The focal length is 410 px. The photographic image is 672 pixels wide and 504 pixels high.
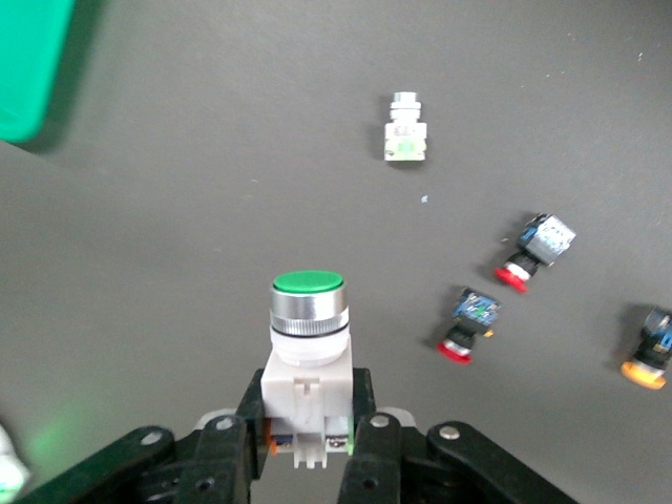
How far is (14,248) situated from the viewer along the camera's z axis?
0.459 meters

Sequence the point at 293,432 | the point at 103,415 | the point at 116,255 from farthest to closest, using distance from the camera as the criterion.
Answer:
the point at 103,415 > the point at 116,255 > the point at 293,432

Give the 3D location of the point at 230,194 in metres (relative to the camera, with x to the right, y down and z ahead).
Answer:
(-0.116, -0.066, 0.432)

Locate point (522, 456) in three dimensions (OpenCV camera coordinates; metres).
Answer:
(0.221, 0.241, 0.486)

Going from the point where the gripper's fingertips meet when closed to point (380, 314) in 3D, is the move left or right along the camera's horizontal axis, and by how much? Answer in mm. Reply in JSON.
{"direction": "right", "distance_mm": 56}

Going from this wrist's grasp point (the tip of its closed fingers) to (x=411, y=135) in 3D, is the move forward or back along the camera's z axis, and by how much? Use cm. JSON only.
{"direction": "forward", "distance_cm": 21.8}

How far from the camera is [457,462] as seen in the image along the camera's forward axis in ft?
0.325

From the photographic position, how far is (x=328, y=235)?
437mm

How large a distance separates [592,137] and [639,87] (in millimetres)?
59

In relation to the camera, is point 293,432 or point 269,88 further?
point 269,88

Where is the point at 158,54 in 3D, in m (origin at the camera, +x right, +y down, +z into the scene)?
(-0.181, -0.202, 0.403)

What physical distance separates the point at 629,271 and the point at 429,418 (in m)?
0.272

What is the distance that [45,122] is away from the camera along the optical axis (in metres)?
0.423

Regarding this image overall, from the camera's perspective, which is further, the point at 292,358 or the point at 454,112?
the point at 454,112

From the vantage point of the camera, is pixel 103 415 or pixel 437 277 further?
pixel 103 415

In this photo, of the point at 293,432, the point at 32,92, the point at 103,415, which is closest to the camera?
the point at 293,432

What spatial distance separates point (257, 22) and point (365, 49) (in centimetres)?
10.8

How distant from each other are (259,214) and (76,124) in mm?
213

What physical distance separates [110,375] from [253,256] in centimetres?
23.8

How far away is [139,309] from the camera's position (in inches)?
18.44

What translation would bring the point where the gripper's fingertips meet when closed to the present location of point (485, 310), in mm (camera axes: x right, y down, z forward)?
(160, -7, 251)

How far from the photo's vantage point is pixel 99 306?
47.0 cm

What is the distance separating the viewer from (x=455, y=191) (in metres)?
0.419

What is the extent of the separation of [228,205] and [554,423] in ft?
1.478

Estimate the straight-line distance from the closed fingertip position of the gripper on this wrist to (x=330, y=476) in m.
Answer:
0.405

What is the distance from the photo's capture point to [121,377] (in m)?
0.490

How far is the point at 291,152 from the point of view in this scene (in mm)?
419
